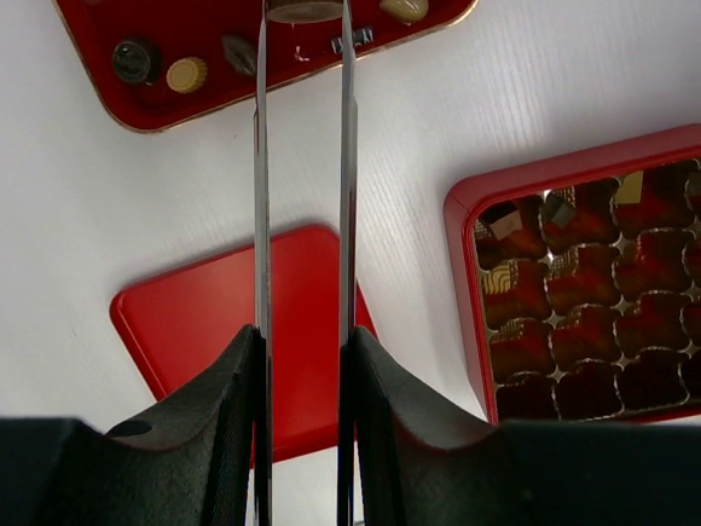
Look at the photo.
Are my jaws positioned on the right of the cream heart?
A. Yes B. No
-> B
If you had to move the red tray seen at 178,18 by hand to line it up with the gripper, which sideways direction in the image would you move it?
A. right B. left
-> A
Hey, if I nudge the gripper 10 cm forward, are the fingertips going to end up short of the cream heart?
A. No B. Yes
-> B
